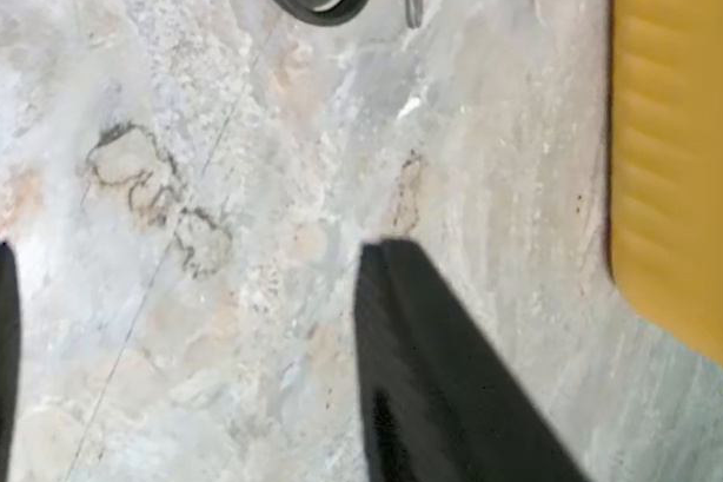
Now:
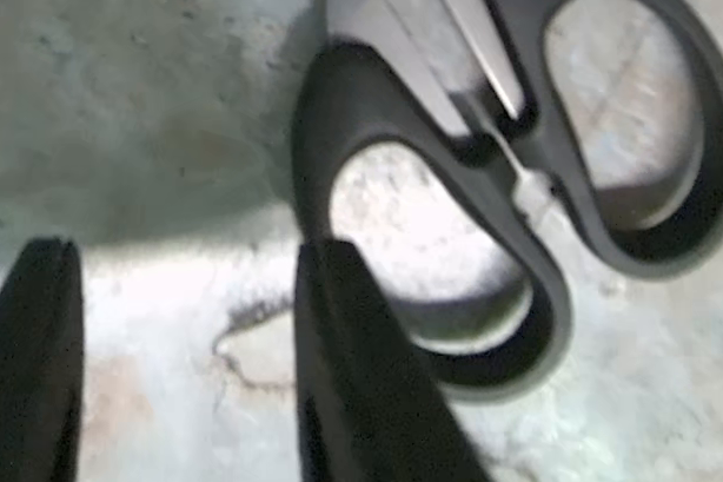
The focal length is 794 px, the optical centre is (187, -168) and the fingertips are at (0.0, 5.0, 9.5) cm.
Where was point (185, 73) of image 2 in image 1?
out of view
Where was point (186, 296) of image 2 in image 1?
[79, 122]
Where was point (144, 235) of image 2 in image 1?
[63, 78]
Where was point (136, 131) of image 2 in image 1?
[71, 8]
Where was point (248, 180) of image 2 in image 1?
[124, 42]
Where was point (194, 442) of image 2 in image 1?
[67, 227]
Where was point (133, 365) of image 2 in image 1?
[42, 171]
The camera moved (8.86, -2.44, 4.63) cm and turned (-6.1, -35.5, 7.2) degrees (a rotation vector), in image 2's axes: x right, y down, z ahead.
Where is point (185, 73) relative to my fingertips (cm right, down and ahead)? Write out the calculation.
In image 1: out of view, so can't triangulate
Depth by eye ≈ 10.6 cm
Right of the camera ≈ 0.0 cm
Down from the camera ≈ 3.0 cm
Offset = (right, down, depth) - fingertips = (0.0, 3.0, 10.6) - (0.0, 5.0, 9.5) = (0.0, -2.0, 1.1) cm
Would closing now pinch that exact spot? no
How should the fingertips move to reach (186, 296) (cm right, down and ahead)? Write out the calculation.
In image 1: (79, 122)
Lens distortion: small
With the camera's turn undone = (79, 122) rotated by (6.1, 35.5, -7.2) degrees = (637, 37)
Disparity in x = 637 - 186 = 451 px
Pixels from centre = 637 - 187 = 450 px
Depth = (focal length · move right - pixels from centre · move ahead) / disparity = (794 · 8.86 - 450 · 4.63) / 451 = (7034.84 - 2083.5) / 451 = 4951.34 / 451 = 11.0 cm
Right of the camera ≈ 0.0 cm
Down from the camera ≈ 6.0 cm
Offset = (right, down, depth) - fingertips = (0.0, 6.0, 11.0) - (0.0, 5.0, 9.5) = (0.0, 1.0, 1.5) cm
Would closing now pinch that exact spot? maybe
